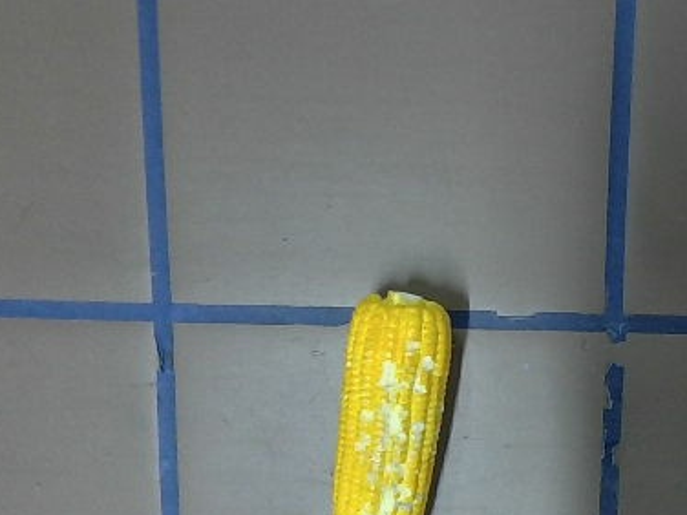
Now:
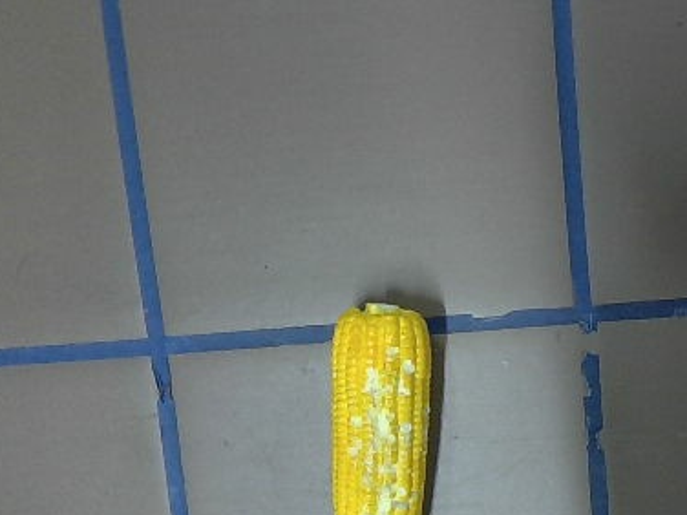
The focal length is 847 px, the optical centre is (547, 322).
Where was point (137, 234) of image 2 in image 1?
[150, 192]
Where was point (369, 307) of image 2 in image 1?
[392, 296]
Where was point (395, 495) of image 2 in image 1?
[400, 496]
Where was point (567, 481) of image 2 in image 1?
[577, 493]
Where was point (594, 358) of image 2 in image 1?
[619, 370]
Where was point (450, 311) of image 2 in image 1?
[473, 305]
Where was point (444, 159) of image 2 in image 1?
[484, 146]
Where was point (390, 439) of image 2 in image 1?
[400, 437]
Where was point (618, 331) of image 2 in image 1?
[648, 344]
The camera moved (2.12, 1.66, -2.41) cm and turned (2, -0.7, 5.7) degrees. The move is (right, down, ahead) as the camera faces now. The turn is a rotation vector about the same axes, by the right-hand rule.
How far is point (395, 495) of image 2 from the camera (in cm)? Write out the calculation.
Match in image 1: (400, 496)
Lens distortion: small
With the camera's turn undone = (400, 496) rotated by (-2, 0.7, -5.7) degrees = (429, 540)
Shift in y = 540 − 495 = 45 px
Pixels from centre = 540 − 322 = 218 px
Depth = (focal length × move down − pixels from centre × move ahead) / shift = (847 × 1.66 − 218 × (-2.41)) / 45 = (1406.02 − (-525.38)) / 45 = 1931.4 / 45 = 42.9 cm
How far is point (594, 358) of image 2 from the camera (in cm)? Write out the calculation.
Match in image 1: (619, 370)
Lens distortion: small
With the camera's turn undone = (619, 370) rotated by (-2, 0.7, -5.7) degrees = (636, 392)
Shift in x = 636 − 594 = 42 px
Pixels from centre = 636 − 547 = 89 px
Depth = (focal length × move right − pixels from centre × move ahead) / shift = (847 × 2.12 − 89 × (-2.41)) / 42 = (1795.64 − (-214.49)) / 42 = 2010.13 / 42 = 47.9 cm
